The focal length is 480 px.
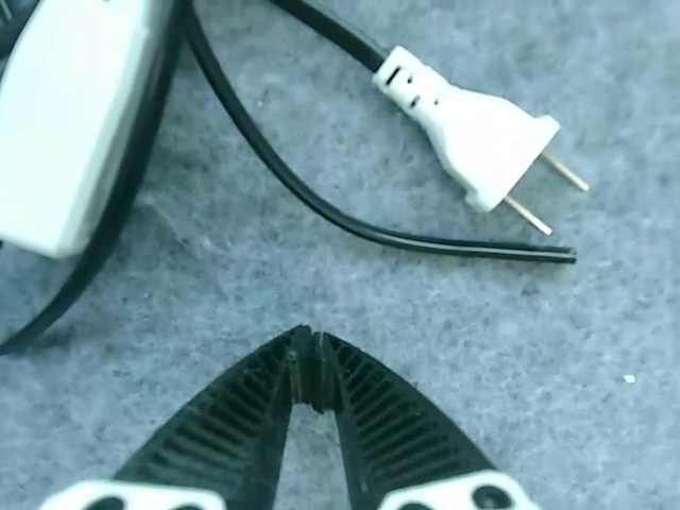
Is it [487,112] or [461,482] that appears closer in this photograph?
[461,482]

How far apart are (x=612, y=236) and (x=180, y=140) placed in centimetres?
11.7

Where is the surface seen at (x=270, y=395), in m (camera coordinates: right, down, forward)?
(-0.018, 0.028, 0.097)

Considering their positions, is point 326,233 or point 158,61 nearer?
point 158,61

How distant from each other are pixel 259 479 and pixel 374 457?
0.064 ft

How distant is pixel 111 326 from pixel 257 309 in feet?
0.135

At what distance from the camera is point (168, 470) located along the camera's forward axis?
7.8cm

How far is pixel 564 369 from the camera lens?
0.427 ft

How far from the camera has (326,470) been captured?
136mm

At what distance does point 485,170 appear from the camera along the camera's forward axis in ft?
0.376

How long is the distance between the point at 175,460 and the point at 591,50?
0.431 ft

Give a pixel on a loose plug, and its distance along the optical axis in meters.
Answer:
(473, 133), 0.115 meters

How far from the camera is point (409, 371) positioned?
0.132 metres

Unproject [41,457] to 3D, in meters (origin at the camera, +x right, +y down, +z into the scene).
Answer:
(-0.093, 0.059, 0.139)

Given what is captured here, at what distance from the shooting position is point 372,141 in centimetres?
12.7

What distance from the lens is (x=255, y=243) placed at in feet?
0.426

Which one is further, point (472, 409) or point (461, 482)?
point (472, 409)

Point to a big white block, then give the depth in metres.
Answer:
(63, 117), 0.095 metres

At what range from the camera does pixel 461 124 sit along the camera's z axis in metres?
0.115
